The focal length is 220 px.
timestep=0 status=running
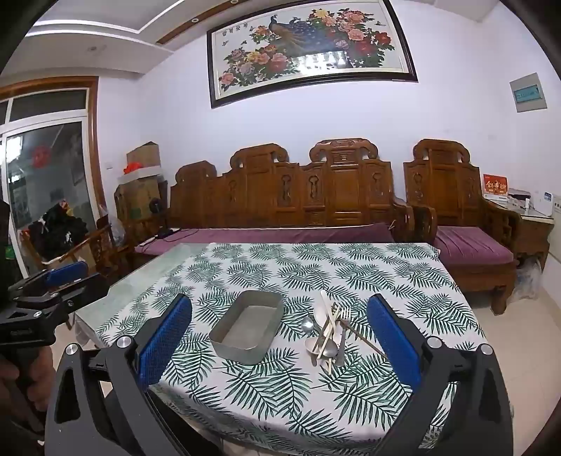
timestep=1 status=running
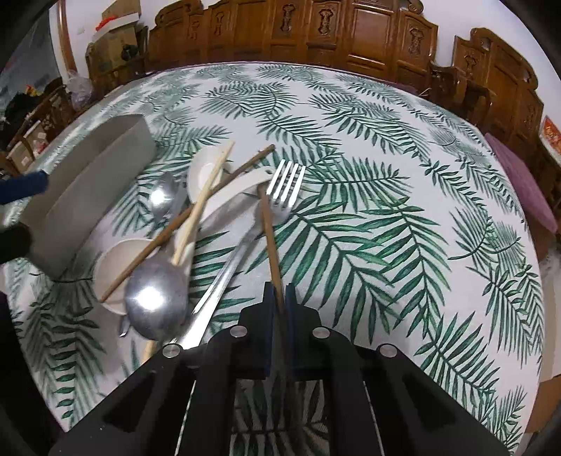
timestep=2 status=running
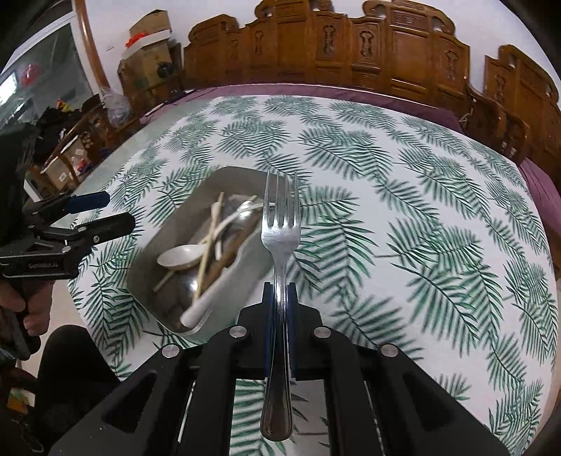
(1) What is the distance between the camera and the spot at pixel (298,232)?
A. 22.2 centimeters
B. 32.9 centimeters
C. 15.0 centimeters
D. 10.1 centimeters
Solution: C
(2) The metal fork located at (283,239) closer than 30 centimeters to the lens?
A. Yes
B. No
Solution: A
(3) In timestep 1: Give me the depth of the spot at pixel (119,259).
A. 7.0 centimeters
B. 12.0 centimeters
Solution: B
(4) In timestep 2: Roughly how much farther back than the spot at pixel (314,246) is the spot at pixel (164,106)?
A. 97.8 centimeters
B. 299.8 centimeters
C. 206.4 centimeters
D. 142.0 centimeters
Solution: A
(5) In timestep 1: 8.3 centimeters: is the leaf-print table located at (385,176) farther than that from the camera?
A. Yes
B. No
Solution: A
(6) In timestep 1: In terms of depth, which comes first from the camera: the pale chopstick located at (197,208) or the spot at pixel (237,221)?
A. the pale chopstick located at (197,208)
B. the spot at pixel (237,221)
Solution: A
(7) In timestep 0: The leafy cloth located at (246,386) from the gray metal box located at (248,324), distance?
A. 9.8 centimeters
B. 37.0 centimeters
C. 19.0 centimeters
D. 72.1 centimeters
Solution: C
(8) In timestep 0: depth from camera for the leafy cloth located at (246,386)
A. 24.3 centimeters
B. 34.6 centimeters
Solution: B
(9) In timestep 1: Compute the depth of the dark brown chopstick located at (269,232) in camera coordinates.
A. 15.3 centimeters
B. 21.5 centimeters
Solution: A
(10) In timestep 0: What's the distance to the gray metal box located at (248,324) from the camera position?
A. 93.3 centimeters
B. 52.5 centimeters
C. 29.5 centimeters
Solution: B
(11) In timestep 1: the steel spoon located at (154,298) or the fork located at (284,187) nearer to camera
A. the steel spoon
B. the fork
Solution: A
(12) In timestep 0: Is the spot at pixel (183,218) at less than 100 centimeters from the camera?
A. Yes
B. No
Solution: B
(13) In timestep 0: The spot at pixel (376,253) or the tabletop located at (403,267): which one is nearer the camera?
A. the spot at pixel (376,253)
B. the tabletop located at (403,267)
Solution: B
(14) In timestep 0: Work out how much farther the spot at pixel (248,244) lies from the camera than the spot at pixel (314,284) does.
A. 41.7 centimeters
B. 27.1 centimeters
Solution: A
